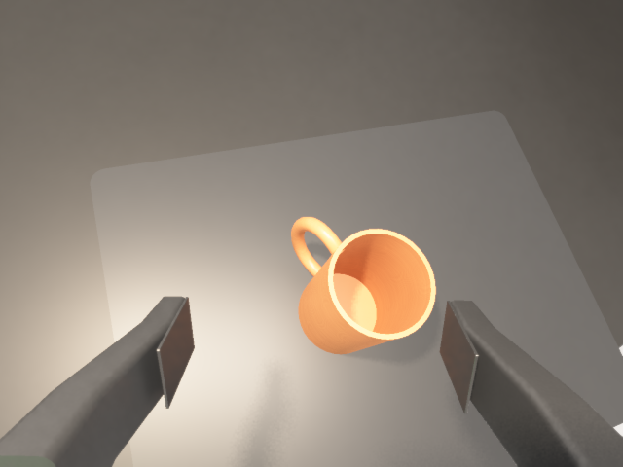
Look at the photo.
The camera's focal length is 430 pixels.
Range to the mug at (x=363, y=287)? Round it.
36 cm
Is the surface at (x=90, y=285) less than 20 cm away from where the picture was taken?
no
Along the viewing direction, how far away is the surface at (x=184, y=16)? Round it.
43 cm
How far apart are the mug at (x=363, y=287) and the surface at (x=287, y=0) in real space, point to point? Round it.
33 cm
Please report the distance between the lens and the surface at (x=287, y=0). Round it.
47 cm
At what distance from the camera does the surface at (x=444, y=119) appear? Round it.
45 cm
